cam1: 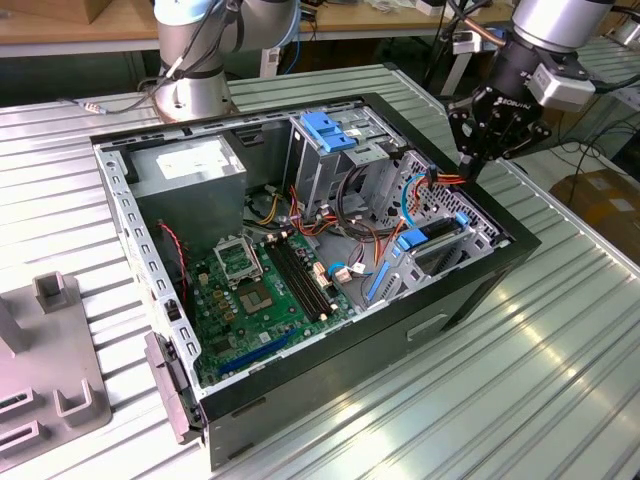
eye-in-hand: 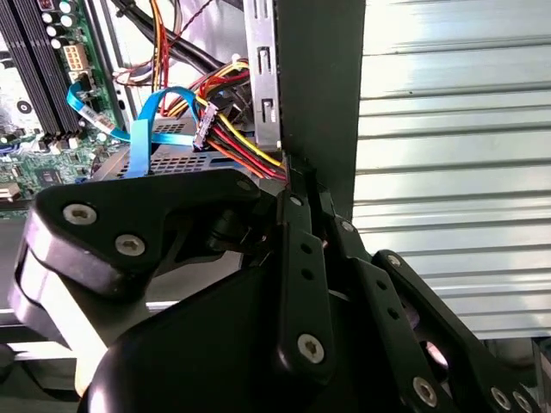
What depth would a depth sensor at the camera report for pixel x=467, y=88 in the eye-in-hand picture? Seen from the camera, pixel x=467, y=88 in the eye-in-hand picture lies at a depth of 12.6 in.
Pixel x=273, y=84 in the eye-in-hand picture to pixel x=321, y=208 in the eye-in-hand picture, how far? The straight-line distance between pixel x=273, y=84 in the eye-in-hand picture and pixel x=321, y=208 in the eye-in-hand picture is 2.4 in.
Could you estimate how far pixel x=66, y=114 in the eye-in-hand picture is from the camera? Looking through the camera, pixel x=66, y=114 in the eye-in-hand picture is about 12.0 in away.
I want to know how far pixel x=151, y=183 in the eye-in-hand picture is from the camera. Measured from the camera, pixel x=151, y=183 in the eye-in-hand picture is 3.6 in away.
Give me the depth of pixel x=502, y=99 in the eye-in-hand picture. The estimated depth of pixel x=502, y=99 in the eye-in-hand picture from the camera is 12.8 in.
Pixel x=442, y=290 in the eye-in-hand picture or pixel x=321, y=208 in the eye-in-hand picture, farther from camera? Between pixel x=442, y=290 in the eye-in-hand picture and pixel x=321, y=208 in the eye-in-hand picture, the more distant from the lens is pixel x=442, y=290 in the eye-in-hand picture.
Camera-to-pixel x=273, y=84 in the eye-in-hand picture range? Pixel x=273, y=84 in the eye-in-hand picture lies at roughly 6.0 in from the camera.
